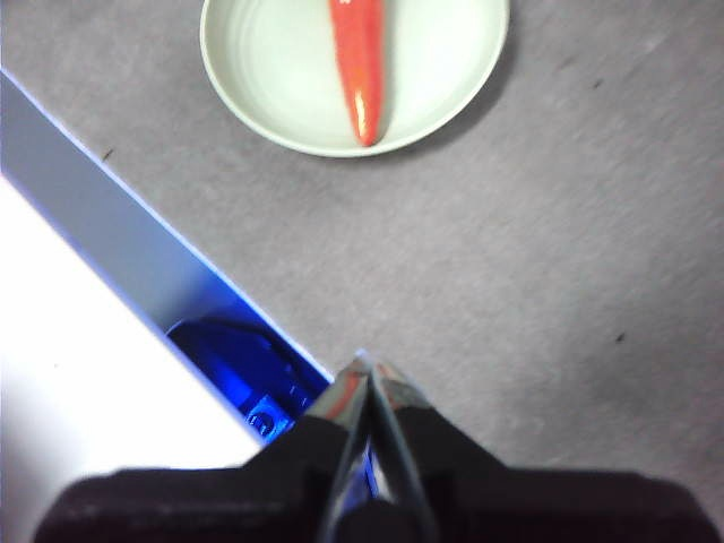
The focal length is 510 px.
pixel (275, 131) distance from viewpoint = 33 centimetres
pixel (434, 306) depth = 31 centimetres
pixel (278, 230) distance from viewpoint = 33 centimetres
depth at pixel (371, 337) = 31 centimetres
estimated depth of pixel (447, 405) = 29 centimetres
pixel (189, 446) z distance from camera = 30 centimetres
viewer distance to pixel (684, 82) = 33 centimetres
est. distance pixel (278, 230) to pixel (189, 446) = 14 centimetres
